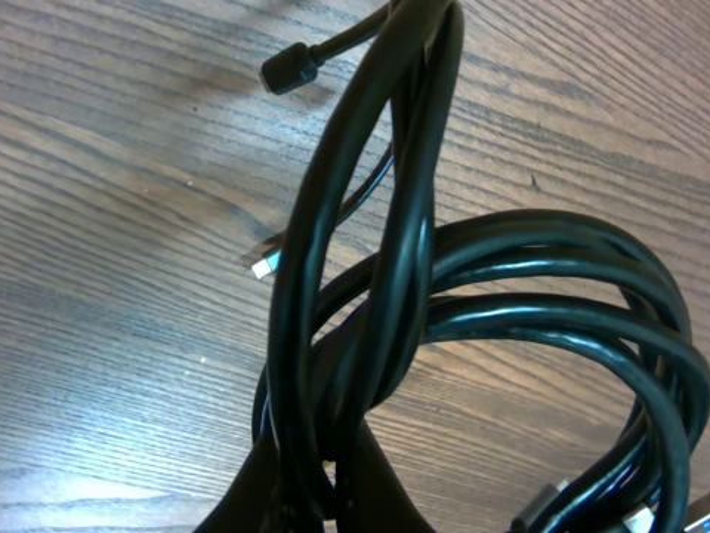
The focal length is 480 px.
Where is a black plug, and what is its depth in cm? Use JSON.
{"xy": [290, 68], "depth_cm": 21.0}
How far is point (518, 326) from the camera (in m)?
0.096
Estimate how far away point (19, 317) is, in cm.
21.5
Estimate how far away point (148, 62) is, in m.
0.202
